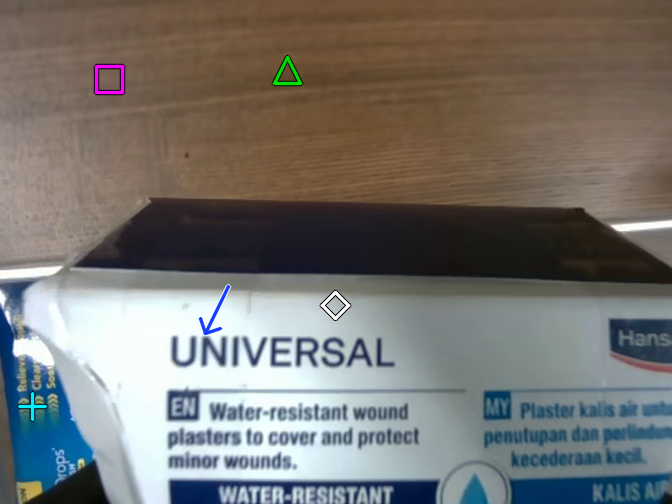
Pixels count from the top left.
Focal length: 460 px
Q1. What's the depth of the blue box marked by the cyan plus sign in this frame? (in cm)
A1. 18.0 cm.

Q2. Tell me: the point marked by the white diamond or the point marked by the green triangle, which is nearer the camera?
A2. The point marked by the white diamond.

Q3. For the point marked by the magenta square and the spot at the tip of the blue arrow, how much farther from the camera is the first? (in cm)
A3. 16.4 cm.

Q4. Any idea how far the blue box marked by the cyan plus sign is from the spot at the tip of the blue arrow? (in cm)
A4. 17.3 cm.

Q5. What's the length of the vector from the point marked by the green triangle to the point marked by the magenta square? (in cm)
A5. 8.1 cm.

